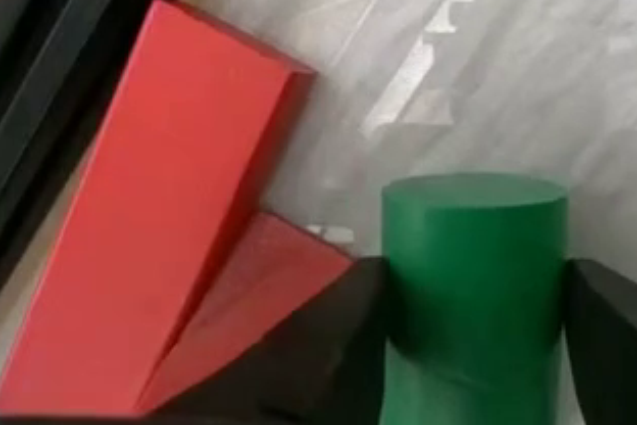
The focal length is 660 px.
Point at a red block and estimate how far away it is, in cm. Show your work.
Location: (211, 88)
Opposite edges: (74, 201), (221, 263)
Size in the image = sqrt((221 - 74)**2 + (263 - 201)**2) = 160 px
True size ~ 2.9 cm
Distance = focal length * true size / size in the image = 660 * 2.9 / 160 = 12.0 cm
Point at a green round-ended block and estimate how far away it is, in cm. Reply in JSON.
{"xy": [474, 225], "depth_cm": 9.1}
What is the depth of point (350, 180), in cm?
12.7
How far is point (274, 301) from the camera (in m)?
0.122
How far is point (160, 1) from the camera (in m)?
0.110
